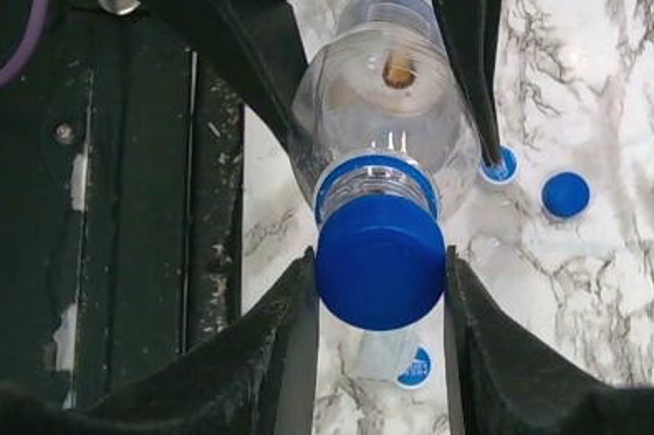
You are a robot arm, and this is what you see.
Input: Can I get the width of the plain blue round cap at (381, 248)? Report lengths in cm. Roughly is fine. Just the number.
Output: 3
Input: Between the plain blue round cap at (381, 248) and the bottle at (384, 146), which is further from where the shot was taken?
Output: bottle
